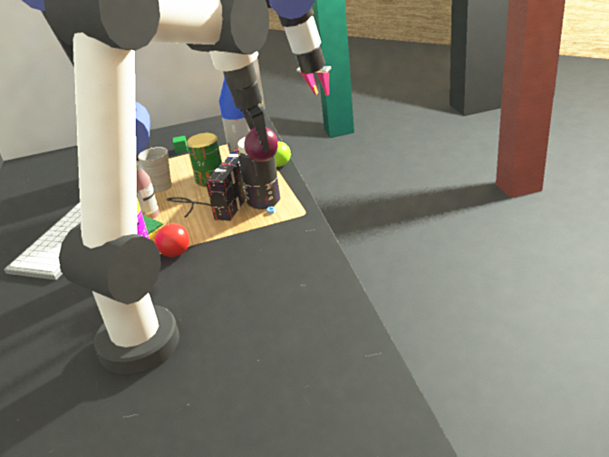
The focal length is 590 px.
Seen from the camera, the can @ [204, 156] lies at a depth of 1.4 m.
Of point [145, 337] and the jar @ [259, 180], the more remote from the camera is the jar @ [259, 180].
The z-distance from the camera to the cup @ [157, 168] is 1.4 m.
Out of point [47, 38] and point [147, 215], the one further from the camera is point [47, 38].
